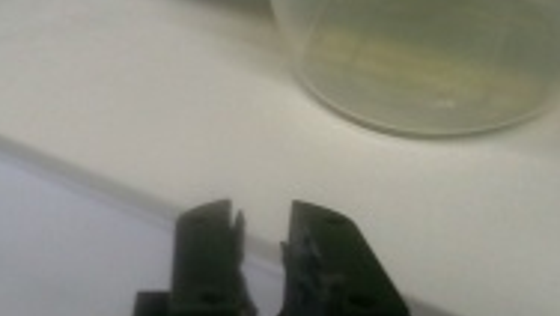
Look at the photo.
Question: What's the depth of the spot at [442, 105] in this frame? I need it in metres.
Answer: 0.171 m

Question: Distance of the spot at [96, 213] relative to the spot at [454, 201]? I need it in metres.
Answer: 0.097 m

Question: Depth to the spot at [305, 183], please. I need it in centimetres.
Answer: 16.8 cm

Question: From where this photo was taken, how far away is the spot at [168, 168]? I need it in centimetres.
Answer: 17.4 cm

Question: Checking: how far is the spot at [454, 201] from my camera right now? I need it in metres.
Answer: 0.161 m

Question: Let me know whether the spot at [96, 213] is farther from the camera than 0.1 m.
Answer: yes

